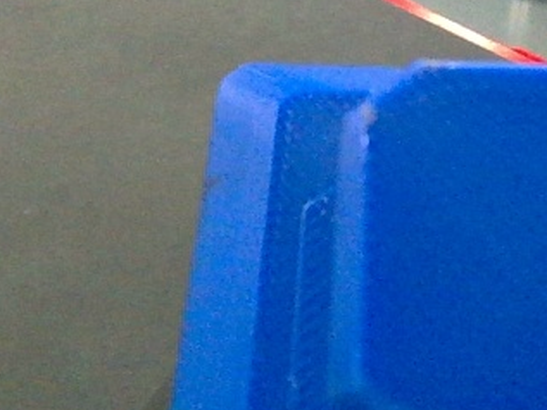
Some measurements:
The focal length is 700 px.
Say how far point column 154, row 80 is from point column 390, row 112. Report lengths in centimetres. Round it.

approximately 61 centimeters

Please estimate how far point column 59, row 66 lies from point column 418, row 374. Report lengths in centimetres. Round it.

approximately 67 centimeters

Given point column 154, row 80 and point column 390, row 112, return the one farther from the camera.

point column 154, row 80

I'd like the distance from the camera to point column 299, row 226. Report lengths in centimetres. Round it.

approximately 7 centimeters

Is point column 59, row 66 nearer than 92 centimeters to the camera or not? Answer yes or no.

yes

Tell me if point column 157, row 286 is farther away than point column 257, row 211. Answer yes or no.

yes

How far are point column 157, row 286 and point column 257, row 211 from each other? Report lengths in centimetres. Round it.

approximately 35 centimeters

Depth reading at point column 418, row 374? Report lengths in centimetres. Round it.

approximately 6 centimeters

